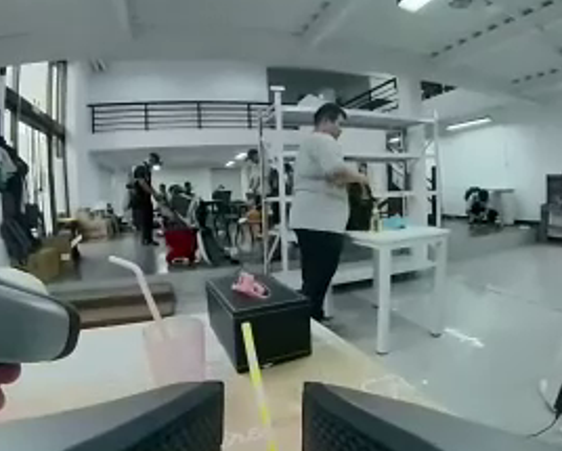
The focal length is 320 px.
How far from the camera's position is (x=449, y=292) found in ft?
9.486

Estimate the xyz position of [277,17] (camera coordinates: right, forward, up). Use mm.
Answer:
(-19, 3056, 2204)

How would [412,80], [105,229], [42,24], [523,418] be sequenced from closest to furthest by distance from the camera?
1. [523,418]
2. [42,24]
3. [412,80]
4. [105,229]

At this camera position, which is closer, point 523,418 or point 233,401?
point 233,401

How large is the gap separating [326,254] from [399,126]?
8.231ft

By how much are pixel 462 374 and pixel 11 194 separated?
466.7cm

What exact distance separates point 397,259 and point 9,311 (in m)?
3.855

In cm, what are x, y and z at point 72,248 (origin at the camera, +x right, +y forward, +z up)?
(-299.8, 406.3, -31.8)

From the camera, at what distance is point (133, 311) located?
2788 mm

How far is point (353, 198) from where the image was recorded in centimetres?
225.6

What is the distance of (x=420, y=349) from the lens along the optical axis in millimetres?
1919

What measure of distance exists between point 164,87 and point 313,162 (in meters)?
4.794

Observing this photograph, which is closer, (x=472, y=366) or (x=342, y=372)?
(x=342, y=372)

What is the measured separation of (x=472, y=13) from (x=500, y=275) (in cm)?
289.9

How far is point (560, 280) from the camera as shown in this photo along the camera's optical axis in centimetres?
280.3

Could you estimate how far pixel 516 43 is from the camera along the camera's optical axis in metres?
3.173

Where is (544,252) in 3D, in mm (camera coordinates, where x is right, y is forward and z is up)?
(3865, 3941, -372)

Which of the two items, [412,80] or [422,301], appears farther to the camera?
[412,80]

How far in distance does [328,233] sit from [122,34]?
9.628ft

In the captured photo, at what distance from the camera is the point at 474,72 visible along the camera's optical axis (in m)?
4.166

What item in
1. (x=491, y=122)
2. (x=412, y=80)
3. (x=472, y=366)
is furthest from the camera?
(x=491, y=122)

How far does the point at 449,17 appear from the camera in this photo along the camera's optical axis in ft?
9.648

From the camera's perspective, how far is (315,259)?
2.137m
